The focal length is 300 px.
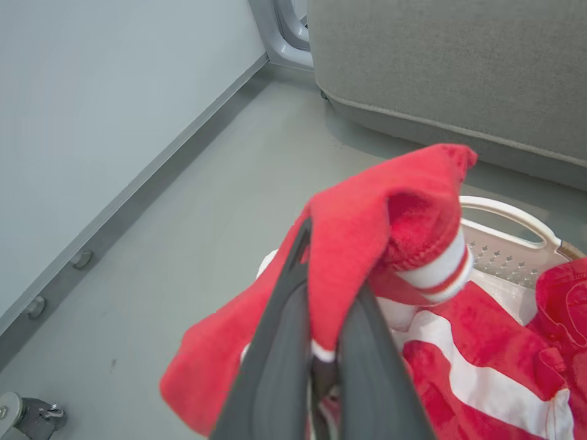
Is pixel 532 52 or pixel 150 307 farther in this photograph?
pixel 150 307

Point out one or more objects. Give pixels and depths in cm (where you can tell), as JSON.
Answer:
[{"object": "white-and-red cuff", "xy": [439, 268]}, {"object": "white loop handle", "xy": [509, 214], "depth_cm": 23.6}]

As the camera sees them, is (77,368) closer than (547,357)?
No

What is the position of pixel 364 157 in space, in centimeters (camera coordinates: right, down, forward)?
(12.1, -10.6, 50.4)

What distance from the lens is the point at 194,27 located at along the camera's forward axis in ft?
1.549

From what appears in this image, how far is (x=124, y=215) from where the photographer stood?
54.7cm

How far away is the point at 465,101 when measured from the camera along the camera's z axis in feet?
1.060

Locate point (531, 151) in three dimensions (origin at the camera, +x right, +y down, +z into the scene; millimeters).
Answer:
(271, -78, 316)

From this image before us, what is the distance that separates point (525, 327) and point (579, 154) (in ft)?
0.637

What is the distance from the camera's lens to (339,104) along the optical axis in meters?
0.461

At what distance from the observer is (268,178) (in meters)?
0.525

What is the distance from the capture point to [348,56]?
1.222 ft

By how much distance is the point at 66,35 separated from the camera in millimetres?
348

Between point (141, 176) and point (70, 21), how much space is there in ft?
0.757

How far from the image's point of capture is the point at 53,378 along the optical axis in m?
0.418

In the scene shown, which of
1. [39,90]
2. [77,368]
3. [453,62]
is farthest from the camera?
[77,368]

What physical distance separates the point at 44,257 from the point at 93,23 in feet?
1.055

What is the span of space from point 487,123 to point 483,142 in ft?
0.103
